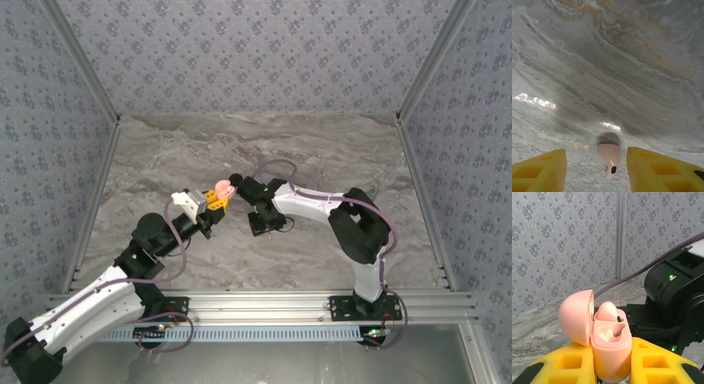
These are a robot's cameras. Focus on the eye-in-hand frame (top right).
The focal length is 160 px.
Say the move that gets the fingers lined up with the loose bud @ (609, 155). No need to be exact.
You'd go 8 mm to the right and 7 mm down.
